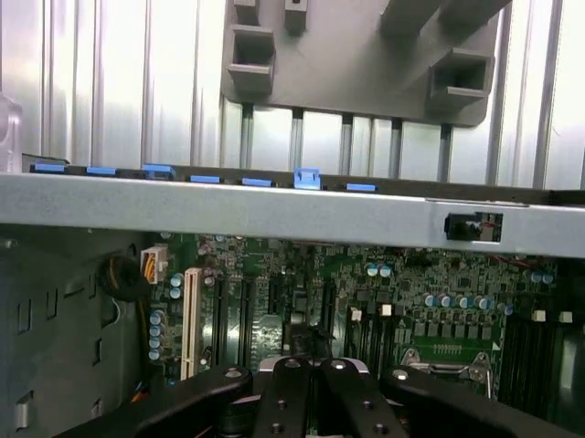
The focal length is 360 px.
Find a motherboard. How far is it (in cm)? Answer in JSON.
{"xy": [430, 310], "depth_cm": 27.5}
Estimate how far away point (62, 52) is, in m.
0.275
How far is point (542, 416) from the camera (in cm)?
28.0
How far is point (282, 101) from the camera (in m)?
0.279
